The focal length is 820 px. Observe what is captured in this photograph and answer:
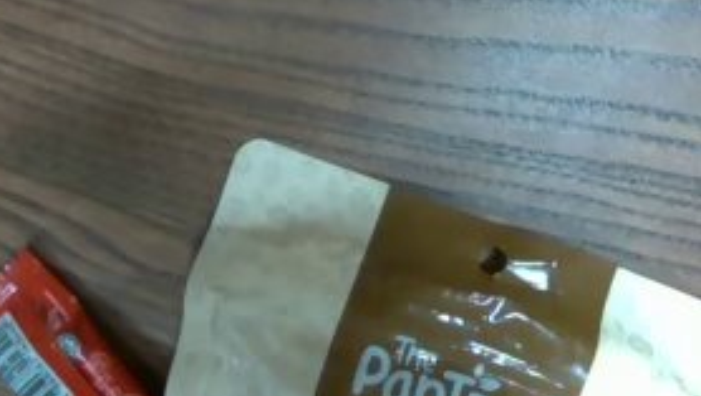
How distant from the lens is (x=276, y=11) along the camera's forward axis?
0.23 m

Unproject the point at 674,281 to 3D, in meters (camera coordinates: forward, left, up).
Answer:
(0.238, -0.095, -0.024)

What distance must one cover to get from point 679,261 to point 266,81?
5.14 inches

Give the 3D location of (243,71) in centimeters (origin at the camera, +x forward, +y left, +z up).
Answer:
(23.0, 3.0, 3.5)

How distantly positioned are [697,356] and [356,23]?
137 millimetres

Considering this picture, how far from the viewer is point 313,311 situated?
223mm

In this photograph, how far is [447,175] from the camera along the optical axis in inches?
9.22

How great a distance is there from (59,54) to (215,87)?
0.04m

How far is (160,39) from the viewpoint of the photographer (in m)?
0.23

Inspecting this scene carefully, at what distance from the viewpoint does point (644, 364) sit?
8.97 inches

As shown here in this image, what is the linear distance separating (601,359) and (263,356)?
0.305 feet

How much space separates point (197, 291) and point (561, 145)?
0.11 m

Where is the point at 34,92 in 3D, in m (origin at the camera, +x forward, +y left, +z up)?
(0.232, 0.089, 0.030)

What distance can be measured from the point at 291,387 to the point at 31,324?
0.253 ft

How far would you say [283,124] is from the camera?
0.23 m

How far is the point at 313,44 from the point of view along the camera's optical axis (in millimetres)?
229

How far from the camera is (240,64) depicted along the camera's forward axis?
23.0 centimetres

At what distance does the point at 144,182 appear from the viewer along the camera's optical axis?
0.772ft
